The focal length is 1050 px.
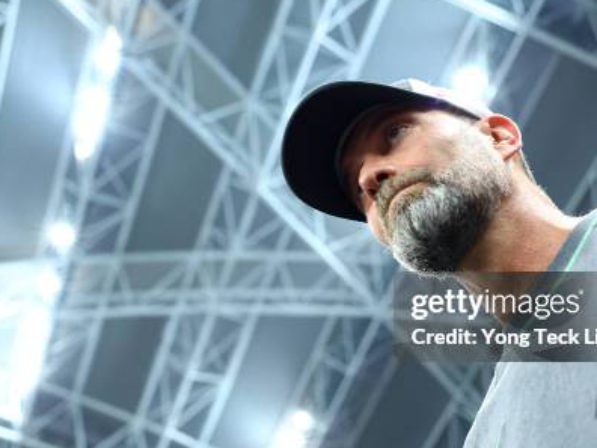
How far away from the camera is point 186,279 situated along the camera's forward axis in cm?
1327

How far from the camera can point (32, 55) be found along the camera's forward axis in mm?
12574

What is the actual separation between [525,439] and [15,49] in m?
11.8

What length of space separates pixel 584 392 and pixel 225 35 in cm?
1078

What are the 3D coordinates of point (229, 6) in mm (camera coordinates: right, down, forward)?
(-774, -2449, 11847)

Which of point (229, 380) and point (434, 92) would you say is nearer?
point (434, 92)

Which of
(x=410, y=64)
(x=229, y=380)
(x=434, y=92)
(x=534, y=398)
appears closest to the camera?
(x=534, y=398)

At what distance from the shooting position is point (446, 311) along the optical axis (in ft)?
8.77

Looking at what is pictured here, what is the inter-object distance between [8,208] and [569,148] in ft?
23.5

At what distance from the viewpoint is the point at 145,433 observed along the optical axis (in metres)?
15.1

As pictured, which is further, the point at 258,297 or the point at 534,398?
the point at 258,297

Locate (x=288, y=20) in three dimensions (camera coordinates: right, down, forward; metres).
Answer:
(-0.11, -2.28, 11.75)

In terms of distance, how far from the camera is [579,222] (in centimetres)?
180

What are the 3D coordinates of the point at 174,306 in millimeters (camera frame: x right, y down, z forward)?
(-1532, 1022, 12982)

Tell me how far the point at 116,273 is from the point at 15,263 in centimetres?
133

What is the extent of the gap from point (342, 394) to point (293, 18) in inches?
200

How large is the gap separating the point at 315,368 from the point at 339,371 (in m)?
0.40

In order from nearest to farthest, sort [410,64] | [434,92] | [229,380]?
[434,92] < [410,64] < [229,380]

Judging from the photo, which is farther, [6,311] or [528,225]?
[6,311]

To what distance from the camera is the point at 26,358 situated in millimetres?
14695

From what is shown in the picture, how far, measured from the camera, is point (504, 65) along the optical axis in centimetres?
1125

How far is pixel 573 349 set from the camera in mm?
1661

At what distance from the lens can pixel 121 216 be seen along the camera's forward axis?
43.8 ft
